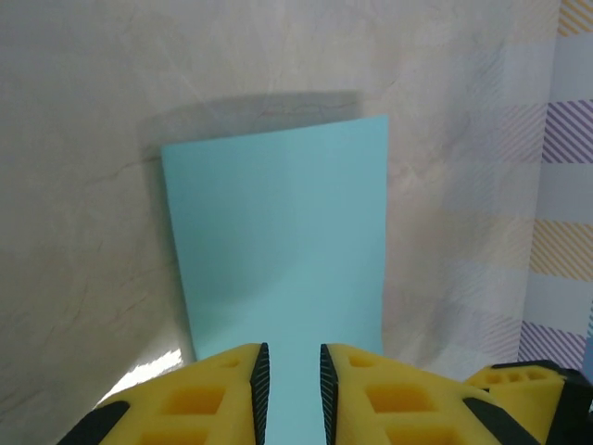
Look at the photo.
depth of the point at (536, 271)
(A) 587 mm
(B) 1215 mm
(A) 587 mm
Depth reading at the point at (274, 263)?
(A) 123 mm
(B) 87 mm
(A) 123 mm
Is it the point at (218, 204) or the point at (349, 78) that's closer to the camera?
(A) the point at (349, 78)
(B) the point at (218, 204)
(B) the point at (218, 204)
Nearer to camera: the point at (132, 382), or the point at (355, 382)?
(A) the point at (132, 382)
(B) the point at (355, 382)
(B) the point at (355, 382)
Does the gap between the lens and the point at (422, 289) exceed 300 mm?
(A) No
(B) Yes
(A) No
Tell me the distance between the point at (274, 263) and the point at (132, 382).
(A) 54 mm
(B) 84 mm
(A) 54 mm
